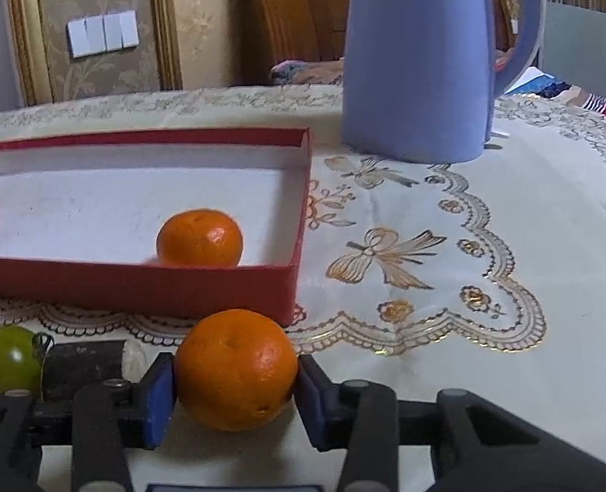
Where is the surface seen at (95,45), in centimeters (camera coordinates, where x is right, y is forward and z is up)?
(-47.2, 90.8, 47.9)

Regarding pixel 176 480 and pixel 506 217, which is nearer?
pixel 176 480

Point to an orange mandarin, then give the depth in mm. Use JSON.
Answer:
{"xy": [236, 368], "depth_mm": 120}

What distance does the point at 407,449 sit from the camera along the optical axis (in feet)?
0.45

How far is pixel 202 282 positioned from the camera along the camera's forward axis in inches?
7.57

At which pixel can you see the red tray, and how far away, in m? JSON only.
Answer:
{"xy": [78, 280], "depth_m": 0.197}

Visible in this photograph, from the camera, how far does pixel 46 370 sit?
5.17 inches

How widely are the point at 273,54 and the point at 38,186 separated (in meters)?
0.95

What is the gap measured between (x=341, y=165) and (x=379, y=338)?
0.20m

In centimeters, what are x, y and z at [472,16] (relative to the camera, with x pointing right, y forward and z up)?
(15.7, 34.4, 19.9)

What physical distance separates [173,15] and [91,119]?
0.63 metres

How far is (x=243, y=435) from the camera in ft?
0.51

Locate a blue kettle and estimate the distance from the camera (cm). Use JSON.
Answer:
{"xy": [420, 32], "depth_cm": 34.8}

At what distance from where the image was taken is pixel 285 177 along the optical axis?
345 mm

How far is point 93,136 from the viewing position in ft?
1.18

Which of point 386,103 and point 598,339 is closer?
point 598,339

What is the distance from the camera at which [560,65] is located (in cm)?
288.0

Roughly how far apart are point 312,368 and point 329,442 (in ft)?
0.10

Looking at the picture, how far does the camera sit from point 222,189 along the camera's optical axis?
1.081 feet

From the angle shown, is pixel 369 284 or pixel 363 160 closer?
pixel 369 284

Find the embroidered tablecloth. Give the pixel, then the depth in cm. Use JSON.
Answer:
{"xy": [519, 264], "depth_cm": 25.2}
